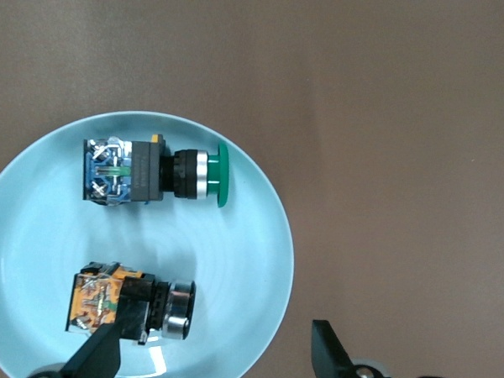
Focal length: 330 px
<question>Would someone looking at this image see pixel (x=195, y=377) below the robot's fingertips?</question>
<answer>Yes.</answer>
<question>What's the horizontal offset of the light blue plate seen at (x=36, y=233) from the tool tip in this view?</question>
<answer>111 mm to the left.</answer>
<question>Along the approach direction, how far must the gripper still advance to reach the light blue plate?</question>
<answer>Roughly 33 mm.</answer>
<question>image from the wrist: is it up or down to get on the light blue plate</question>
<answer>Up.</answer>
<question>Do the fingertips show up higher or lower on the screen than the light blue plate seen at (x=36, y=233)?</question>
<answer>Lower.</answer>
